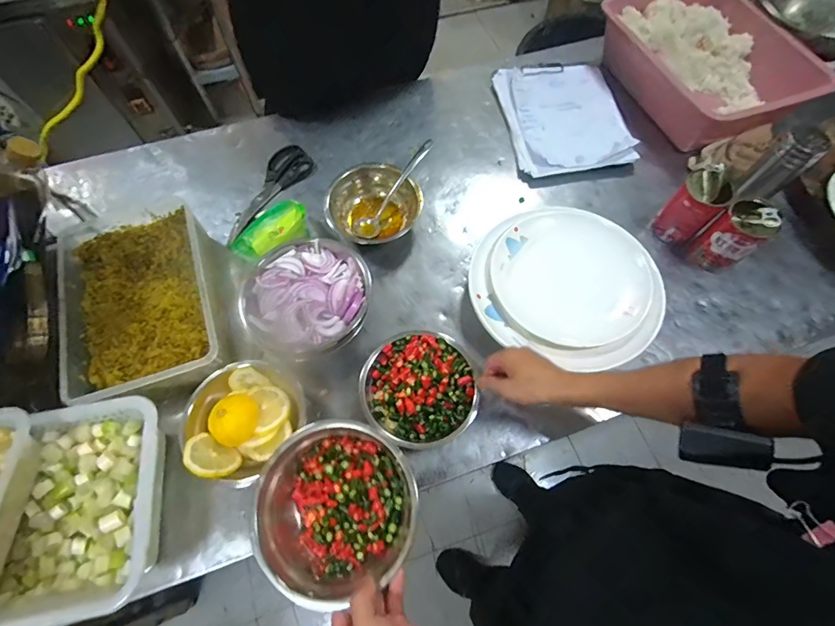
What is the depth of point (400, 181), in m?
0.721
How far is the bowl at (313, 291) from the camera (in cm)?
63.9
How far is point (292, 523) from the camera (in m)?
0.462
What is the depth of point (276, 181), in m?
0.759
